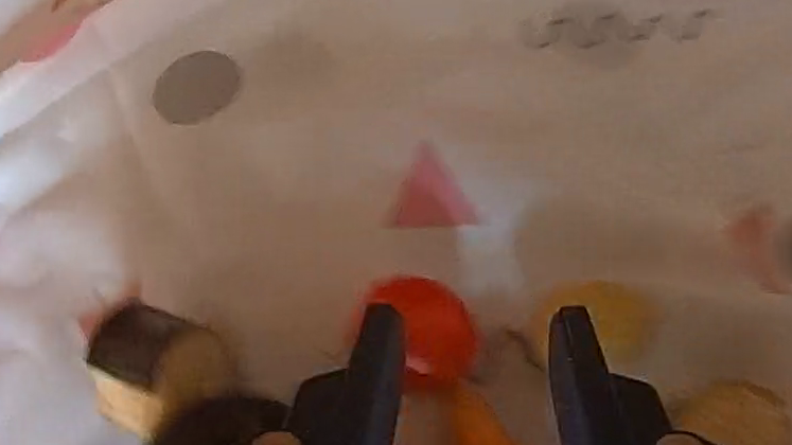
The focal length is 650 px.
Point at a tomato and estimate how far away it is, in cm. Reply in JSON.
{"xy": [426, 327], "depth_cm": 14.7}
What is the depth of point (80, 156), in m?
0.183
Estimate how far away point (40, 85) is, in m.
0.183
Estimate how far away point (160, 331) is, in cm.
13.9
